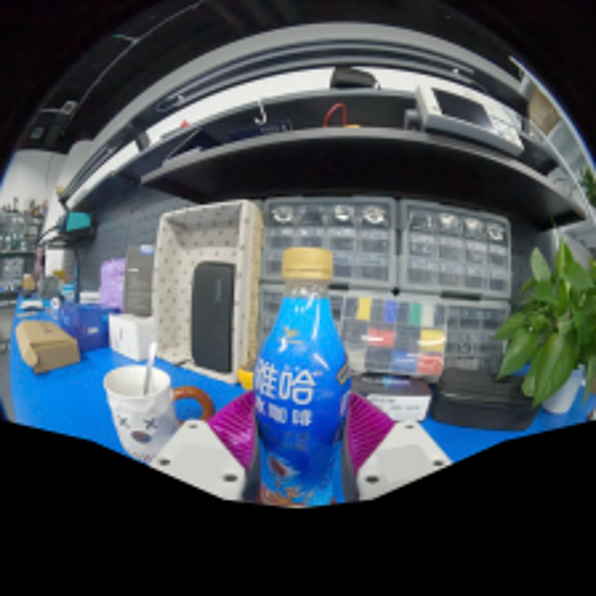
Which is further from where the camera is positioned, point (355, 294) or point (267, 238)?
point (267, 238)

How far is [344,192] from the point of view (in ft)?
1.839

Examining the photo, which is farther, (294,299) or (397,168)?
(397,168)

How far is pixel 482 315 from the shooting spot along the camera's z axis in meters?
0.369

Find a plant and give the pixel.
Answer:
(552, 325)

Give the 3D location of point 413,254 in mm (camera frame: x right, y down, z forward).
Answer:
(219, -82, 404)

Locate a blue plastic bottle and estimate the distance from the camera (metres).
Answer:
(307, 400), 0.095 metres

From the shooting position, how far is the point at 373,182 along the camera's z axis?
0.472 meters

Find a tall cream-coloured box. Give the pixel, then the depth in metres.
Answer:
(208,283), 0.424 metres

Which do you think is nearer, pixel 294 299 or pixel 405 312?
pixel 294 299

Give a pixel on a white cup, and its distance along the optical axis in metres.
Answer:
(137, 400), 0.152 metres

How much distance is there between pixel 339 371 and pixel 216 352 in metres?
0.385

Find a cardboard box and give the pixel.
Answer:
(43,344)

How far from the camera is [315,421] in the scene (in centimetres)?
9.6

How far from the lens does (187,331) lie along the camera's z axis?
1.774 ft

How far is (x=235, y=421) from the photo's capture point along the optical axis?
0.099 m

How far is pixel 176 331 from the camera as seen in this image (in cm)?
54.2

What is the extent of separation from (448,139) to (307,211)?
32.1 cm

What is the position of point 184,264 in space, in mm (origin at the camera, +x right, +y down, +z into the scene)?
(-288, -81, 532)

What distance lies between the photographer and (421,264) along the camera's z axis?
401mm

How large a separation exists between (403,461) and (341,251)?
0.416m

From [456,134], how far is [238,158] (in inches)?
16.07

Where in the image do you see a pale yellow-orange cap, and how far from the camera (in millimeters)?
[309, 267], 104 millimeters
